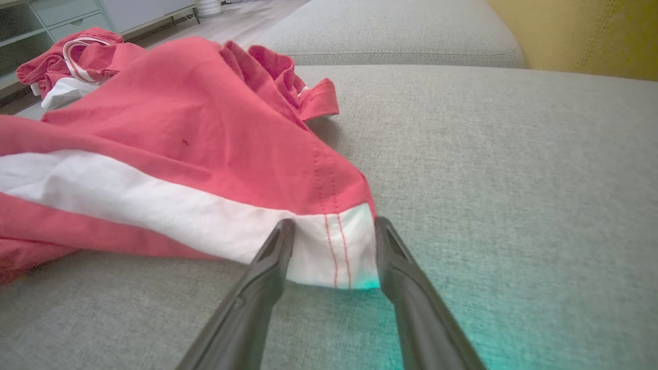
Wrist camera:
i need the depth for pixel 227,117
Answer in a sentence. Pixel 227,117 sits about 0.138 metres away.
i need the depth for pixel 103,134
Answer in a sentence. Pixel 103,134 sits about 0.138 metres away.
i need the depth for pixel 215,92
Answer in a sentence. Pixel 215,92 sits about 0.144 metres away.
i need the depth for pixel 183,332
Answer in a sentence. Pixel 183,332 sits about 0.102 metres away.
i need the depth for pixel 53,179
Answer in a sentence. Pixel 53,179 sits about 0.117 metres away.
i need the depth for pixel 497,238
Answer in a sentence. Pixel 497,238 sits about 0.113 metres away.
